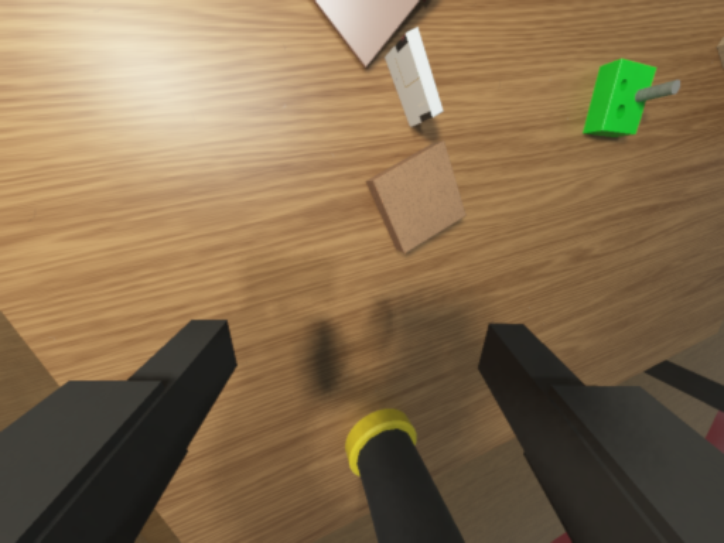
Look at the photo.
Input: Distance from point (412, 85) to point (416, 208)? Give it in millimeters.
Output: about 92 mm
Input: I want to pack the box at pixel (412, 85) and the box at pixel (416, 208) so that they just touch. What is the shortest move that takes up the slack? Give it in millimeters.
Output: about 21 mm
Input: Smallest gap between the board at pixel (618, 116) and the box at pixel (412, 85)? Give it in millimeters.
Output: about 207 mm
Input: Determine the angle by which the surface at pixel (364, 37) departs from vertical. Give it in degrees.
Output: about 79 degrees
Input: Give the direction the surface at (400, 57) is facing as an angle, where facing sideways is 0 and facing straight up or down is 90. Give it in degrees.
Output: about 0 degrees
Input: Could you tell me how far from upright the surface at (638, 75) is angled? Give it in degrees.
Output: about 90 degrees
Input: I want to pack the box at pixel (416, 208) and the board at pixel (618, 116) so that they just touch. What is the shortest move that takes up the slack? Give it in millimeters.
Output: about 180 mm
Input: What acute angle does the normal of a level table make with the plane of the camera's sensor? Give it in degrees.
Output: about 64 degrees
